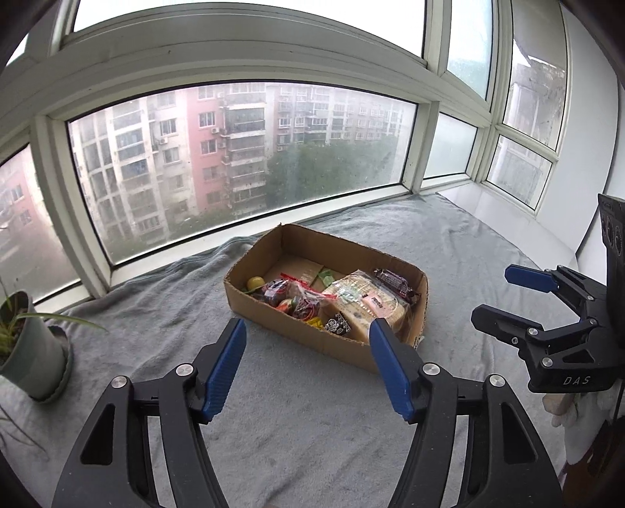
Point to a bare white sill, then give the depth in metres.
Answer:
(508,218), 0.731 metres

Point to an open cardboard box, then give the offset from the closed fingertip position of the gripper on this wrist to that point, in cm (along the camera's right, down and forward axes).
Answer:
[274,250], offset (-5.6, -5.1, 27.2)

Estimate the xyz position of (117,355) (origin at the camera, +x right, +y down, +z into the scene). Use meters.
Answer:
(-0.270, 0.136, 0.240)

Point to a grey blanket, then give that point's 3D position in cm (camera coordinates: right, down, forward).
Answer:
(292,410), at (-1.7, 16.9, 23.0)

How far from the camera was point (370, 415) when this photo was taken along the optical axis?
0.747ft

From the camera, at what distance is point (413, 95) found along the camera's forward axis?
478 mm

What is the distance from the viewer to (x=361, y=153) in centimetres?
55.9

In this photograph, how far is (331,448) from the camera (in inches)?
7.73

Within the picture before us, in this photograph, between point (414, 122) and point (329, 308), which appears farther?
point (414, 122)

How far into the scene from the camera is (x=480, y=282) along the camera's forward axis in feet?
1.35

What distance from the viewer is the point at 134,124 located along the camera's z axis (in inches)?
9.68

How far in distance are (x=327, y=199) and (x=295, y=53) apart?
36.3 centimetres

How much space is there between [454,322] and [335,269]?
8.93 inches

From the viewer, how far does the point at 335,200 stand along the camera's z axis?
58.7 cm

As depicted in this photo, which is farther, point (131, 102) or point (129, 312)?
point (129, 312)

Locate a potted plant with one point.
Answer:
[27,348]

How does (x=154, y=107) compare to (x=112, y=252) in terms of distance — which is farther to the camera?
(x=112, y=252)

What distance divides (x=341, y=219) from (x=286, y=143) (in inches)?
8.54

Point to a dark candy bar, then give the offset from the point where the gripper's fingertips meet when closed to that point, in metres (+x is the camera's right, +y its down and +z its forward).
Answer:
(394,283), offset (0.123, -0.001, 0.193)

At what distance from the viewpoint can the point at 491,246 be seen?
52.8cm

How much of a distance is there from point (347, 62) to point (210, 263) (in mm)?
433

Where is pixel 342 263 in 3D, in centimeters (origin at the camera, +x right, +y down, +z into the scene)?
(5.9, 0.6, 39.9)

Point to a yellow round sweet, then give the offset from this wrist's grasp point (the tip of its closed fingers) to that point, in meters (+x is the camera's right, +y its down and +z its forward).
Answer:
(256, 282), offset (-0.073, -0.003, 0.208)
